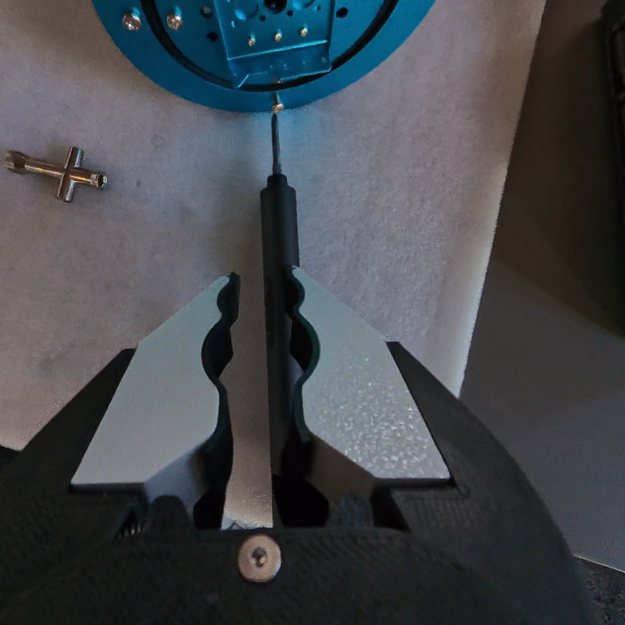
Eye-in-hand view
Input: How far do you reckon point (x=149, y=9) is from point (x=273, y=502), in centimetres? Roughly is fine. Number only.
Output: 19
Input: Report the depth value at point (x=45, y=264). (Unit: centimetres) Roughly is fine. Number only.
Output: 16
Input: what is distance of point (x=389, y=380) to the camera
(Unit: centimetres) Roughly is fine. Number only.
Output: 9
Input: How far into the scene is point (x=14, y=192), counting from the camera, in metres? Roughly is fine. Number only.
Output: 0.16
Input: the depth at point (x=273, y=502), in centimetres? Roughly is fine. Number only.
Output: 15
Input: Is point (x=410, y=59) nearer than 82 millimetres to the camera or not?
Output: No.
